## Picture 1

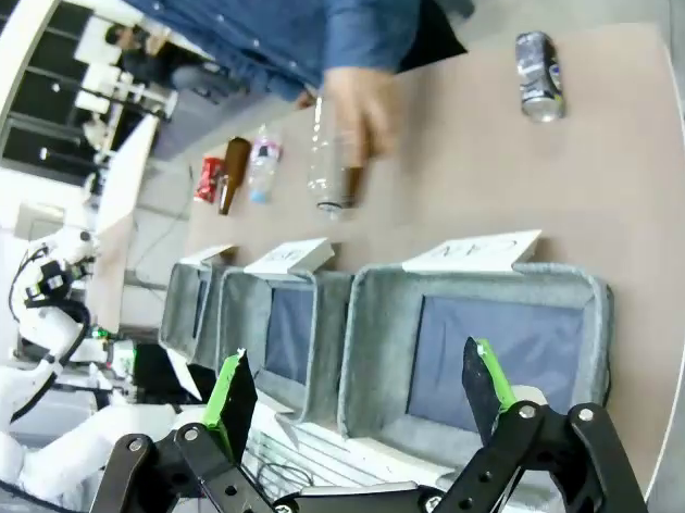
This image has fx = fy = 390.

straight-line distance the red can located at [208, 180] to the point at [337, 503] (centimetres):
105.5
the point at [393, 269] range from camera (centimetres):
44.1
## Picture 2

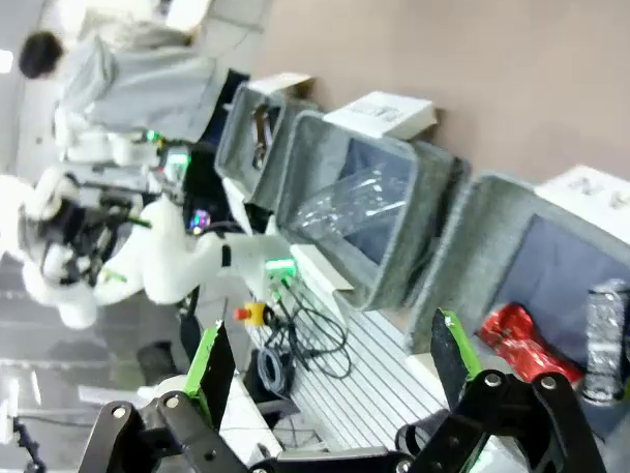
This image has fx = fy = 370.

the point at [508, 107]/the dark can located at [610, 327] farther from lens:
point at [508, 107]
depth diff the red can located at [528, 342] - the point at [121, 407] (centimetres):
25.3
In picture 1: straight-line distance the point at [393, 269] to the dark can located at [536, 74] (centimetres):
29.2
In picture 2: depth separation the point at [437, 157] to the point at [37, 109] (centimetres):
329.2
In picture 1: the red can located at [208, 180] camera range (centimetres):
103.0
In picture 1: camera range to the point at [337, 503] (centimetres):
7.6
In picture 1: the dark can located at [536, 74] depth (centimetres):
39.9
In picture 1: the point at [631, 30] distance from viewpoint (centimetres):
34.5
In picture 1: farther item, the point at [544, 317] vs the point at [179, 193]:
point at [179, 193]
